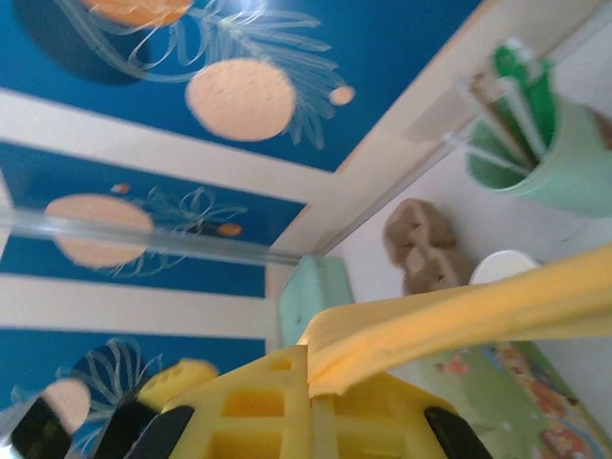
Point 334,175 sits 31.0 in from the camera.
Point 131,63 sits 20.8 in from the camera.
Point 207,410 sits 2.5 in from the camera.
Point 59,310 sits 32.3 in from the camera.
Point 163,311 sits 35.9 in from the camera.
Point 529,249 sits 19.5 in from the camera.
